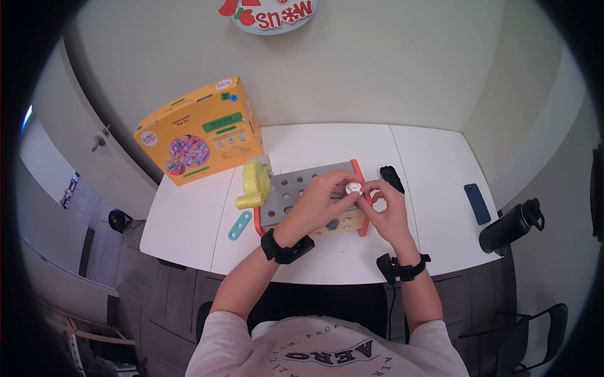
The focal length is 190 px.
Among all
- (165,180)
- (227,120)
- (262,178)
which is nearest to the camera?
(262,178)

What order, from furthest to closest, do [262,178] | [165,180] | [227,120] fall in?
[165,180]
[227,120]
[262,178]

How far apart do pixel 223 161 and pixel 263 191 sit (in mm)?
428

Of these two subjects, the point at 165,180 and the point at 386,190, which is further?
the point at 165,180

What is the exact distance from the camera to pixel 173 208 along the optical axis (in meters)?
0.595

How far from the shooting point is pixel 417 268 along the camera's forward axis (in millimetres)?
315

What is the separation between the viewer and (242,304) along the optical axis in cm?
29.9

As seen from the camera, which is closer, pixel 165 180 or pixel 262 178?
pixel 262 178

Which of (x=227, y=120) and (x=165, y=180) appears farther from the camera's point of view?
(x=165, y=180)

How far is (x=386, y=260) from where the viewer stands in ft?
1.227

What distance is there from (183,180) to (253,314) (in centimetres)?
56.1

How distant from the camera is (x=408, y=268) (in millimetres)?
321

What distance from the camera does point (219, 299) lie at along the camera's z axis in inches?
11.59

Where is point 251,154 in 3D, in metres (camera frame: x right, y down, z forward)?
(-0.209, -0.133, 0.647)

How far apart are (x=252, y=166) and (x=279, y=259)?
16.5 centimetres

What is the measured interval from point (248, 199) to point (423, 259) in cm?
34.7

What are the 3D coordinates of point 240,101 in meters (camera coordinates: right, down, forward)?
(-0.201, -0.256, 0.479)

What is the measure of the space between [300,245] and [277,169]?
36.8 centimetres

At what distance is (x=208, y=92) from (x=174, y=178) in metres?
0.387

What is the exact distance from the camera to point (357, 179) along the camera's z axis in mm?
342

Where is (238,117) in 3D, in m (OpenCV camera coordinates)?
(-0.217, -0.223, 0.519)

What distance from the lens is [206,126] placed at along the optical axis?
19.93 inches

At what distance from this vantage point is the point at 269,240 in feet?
1.019
